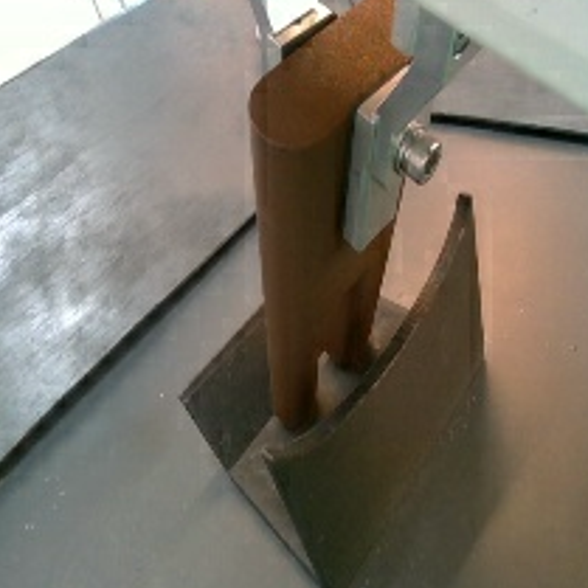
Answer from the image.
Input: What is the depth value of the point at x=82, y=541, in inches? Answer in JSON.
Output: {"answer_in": 9.7}
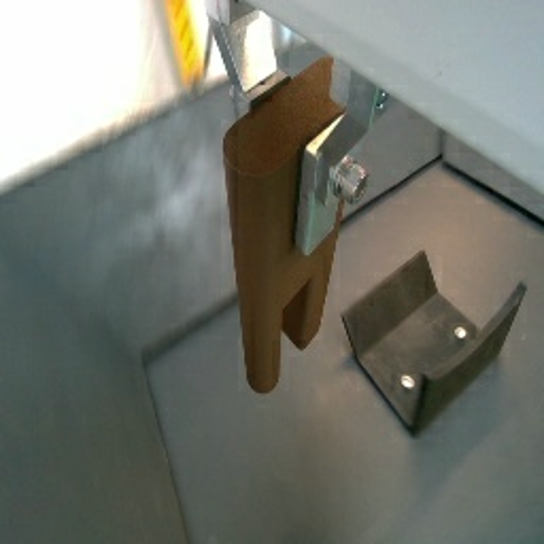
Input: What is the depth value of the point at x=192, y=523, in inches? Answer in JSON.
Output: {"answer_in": 11.6}
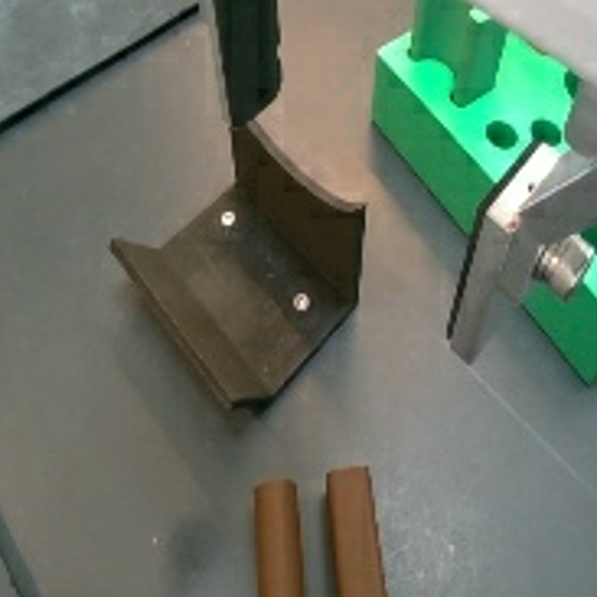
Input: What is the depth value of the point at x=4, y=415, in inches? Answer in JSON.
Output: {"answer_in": 12.4}
